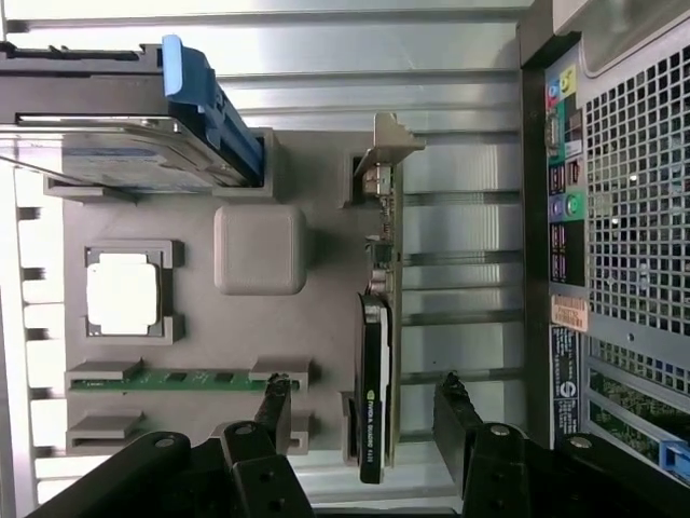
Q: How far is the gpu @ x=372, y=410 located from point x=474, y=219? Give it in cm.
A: They're about 14.5 cm apart.
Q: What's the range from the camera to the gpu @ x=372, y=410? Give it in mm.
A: Depth: 203 mm.
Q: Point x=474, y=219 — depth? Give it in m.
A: Its depth is about 0.280 m.
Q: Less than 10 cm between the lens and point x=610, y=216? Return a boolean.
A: false
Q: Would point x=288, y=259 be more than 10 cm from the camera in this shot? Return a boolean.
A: true
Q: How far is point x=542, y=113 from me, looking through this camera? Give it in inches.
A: 10.3 in from the camera.
